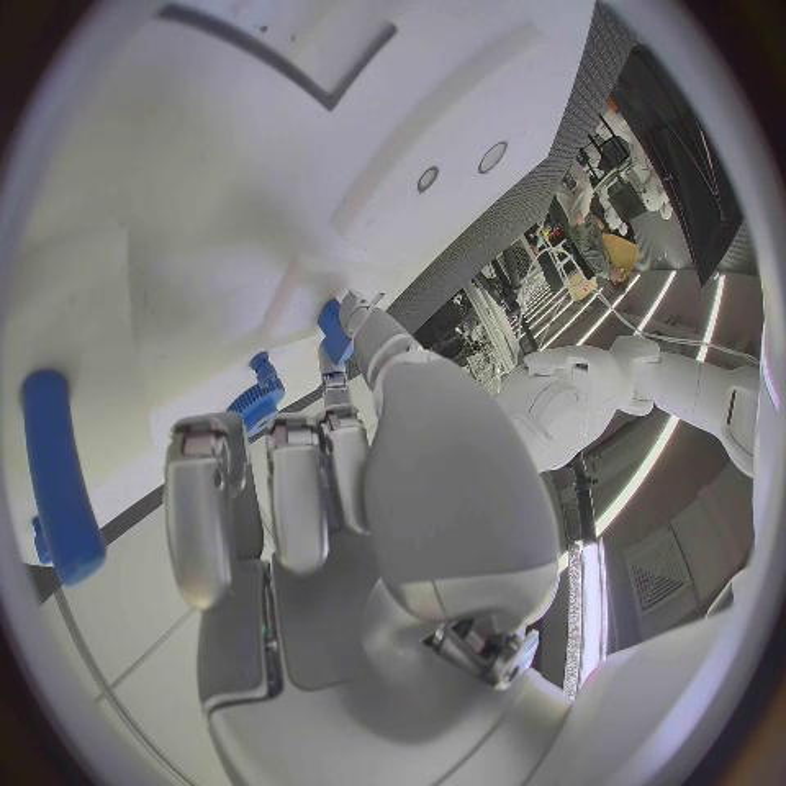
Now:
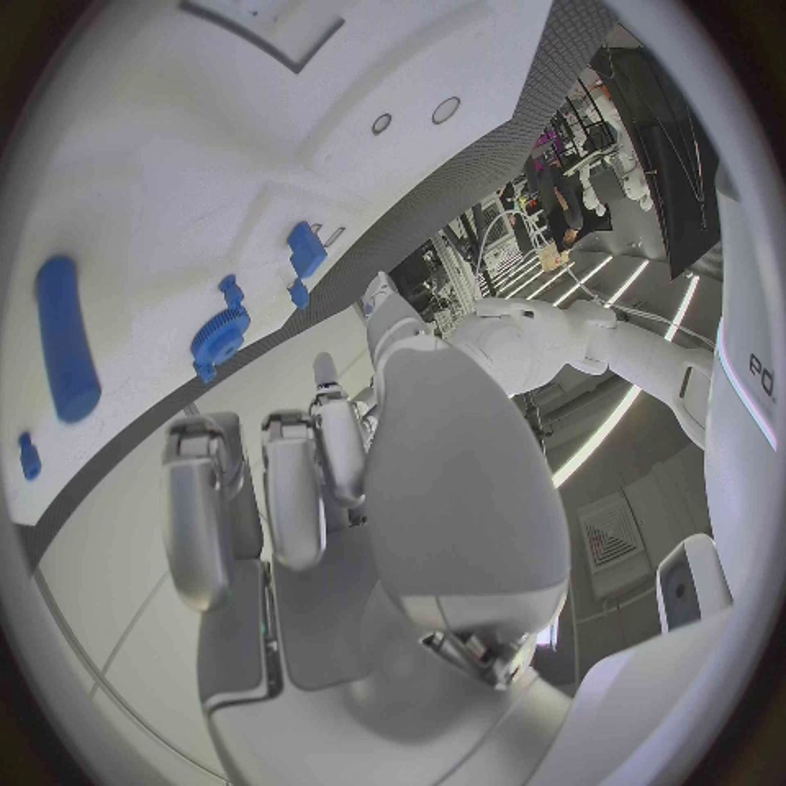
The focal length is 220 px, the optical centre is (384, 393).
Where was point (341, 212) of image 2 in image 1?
[381, 276]
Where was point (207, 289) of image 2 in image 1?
[236, 368]
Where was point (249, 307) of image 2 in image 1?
[284, 379]
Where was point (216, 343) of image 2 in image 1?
[249, 417]
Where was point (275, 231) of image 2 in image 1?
[311, 302]
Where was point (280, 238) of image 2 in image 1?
[316, 309]
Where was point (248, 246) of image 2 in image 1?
[280, 322]
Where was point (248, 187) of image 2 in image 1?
[276, 260]
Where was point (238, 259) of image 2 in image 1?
[270, 334]
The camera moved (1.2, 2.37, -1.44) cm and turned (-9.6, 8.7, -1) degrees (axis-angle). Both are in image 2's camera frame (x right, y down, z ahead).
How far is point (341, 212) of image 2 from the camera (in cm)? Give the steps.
Same point in image 1: (381, 276)
Lens distortion: too large to triangulate
Depth by eye: about 15.4 cm
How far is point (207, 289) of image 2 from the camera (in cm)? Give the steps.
Same point in image 1: (236, 368)
Lens distortion: too large to triangulate
Depth by eye: about 11.7 cm
